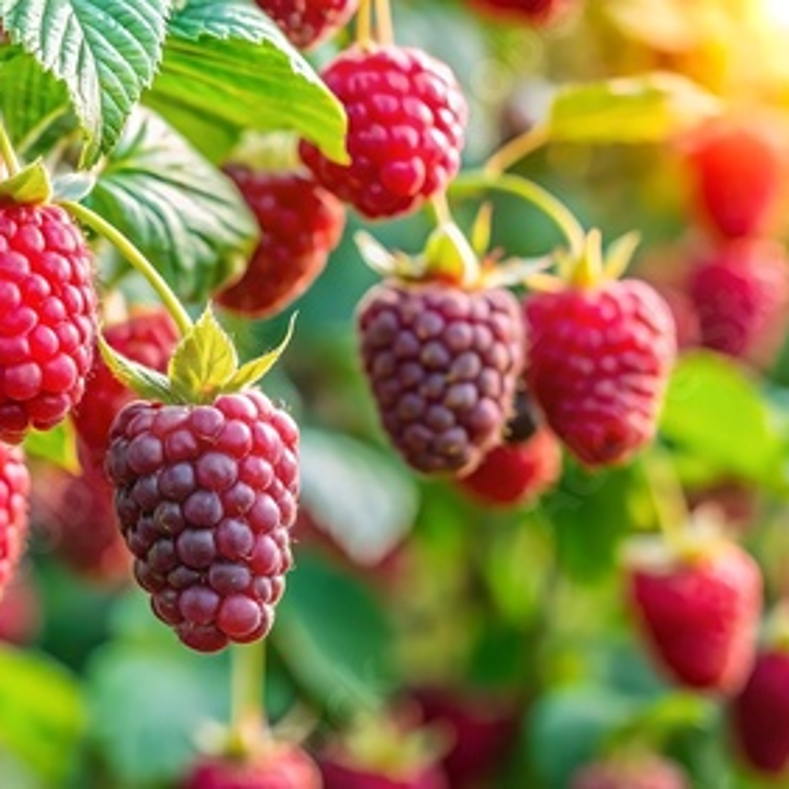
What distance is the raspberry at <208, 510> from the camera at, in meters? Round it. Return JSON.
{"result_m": 0.35}
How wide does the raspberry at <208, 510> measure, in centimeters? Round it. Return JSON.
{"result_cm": 2}
